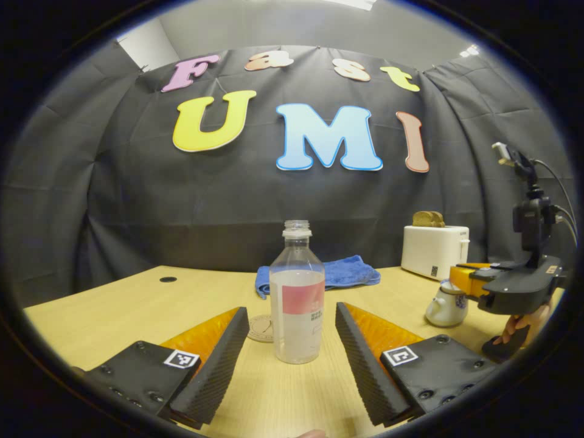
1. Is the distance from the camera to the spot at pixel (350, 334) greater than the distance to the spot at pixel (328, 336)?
no
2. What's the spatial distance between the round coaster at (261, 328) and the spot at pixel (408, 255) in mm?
Around 553 millimetres, point to point.
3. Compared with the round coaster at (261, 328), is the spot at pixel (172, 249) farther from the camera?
yes
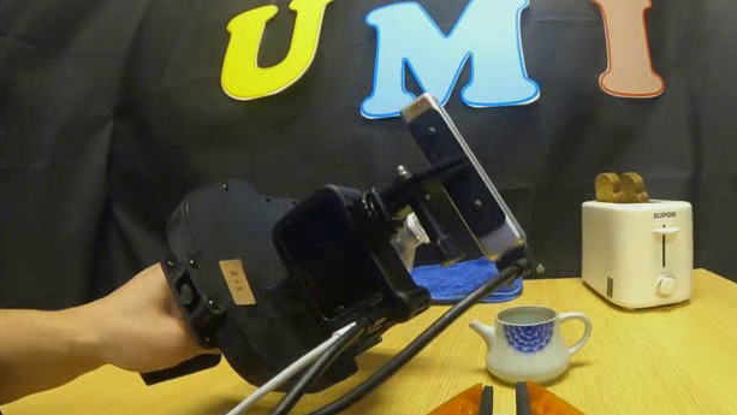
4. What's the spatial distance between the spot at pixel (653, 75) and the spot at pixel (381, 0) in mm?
Around 615 millimetres, point to point.
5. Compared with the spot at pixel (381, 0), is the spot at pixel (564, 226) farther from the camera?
no
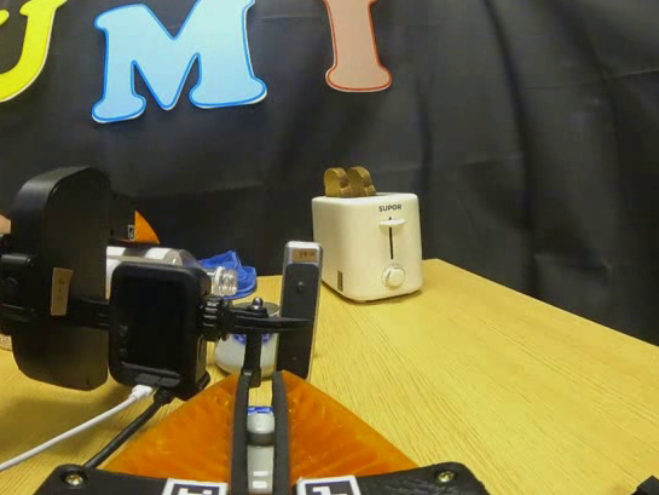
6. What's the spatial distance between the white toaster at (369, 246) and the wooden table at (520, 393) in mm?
Around 317 millimetres, point to point.
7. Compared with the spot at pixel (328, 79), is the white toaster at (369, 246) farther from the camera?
no
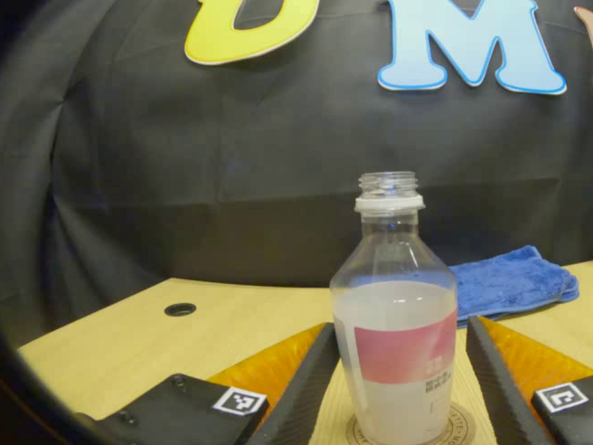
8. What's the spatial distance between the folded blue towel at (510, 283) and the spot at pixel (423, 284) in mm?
Around 340 millimetres, point to point.
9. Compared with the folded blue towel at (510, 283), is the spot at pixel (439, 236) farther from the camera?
yes
